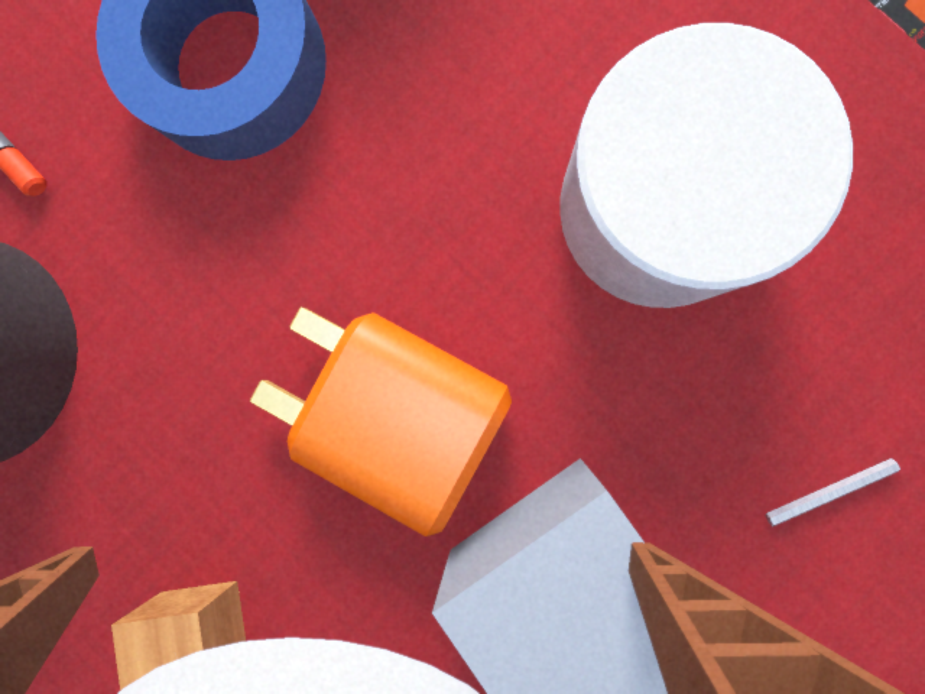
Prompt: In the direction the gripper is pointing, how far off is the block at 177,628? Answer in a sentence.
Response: Along the gripper's pointing direction, the block at 177,628 lies ahead of the fingertips by 0.8 inches.

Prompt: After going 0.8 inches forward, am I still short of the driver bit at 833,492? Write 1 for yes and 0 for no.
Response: 1

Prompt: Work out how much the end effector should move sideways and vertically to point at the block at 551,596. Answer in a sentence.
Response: The horizontal and vertical correction to target the block at 551,596 is 1.5 inches to the right and 0.4 inches down.

